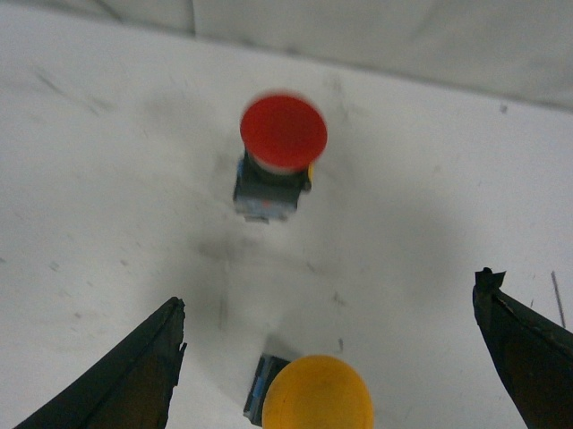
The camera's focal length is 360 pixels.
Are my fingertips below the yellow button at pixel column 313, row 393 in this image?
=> no
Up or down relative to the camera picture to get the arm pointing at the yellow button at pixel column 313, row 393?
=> down
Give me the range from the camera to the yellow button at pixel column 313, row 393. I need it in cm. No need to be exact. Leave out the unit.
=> 12
